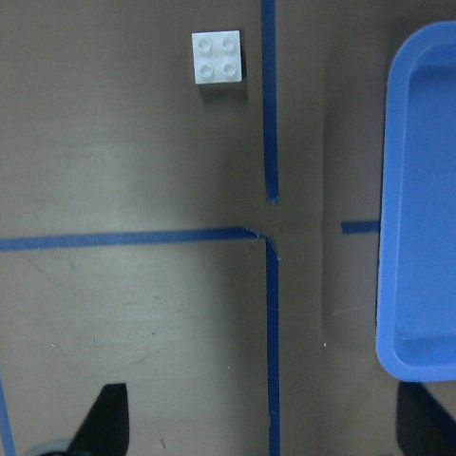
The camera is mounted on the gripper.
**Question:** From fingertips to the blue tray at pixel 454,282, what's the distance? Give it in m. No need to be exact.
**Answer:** Something like 0.27 m.

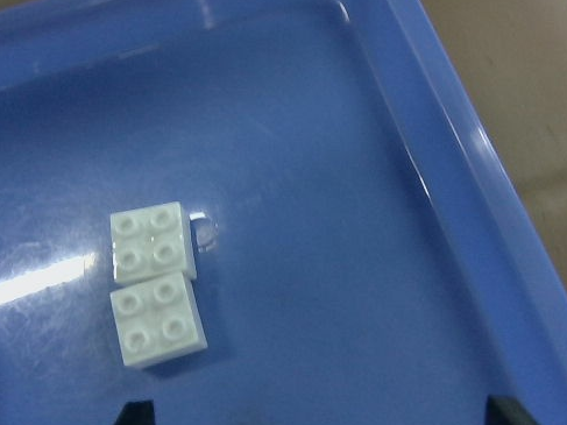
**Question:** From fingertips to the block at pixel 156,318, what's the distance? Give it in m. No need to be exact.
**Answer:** Something like 0.09 m.

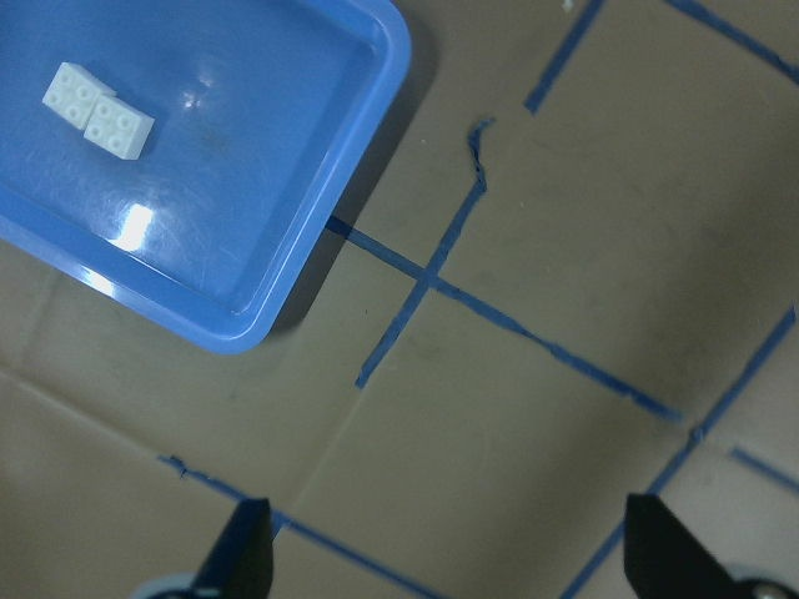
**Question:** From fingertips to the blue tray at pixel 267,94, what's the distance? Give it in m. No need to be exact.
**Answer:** Something like 0.33 m.

